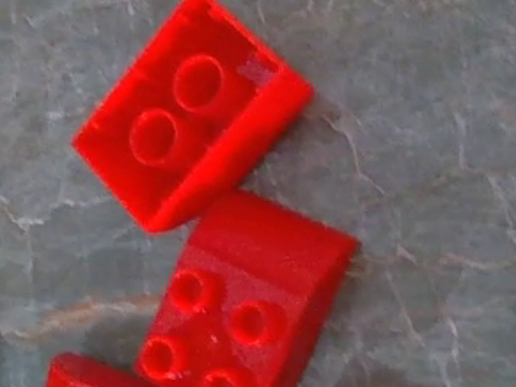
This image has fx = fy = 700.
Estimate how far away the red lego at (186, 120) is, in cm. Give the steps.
Physical size ≈ 4.7 cm
Endpoints: (119, 200), (256, 39)
Apparent size = sqrt((256 - 119)^2 + (200 - 39)^2) = 211 px
Depth = focal length * physical size / apparent size = 700 * 4.7 / 211 = 15.6 cm
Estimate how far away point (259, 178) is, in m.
0.170
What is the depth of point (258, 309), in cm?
14.3
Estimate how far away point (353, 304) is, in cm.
15.8
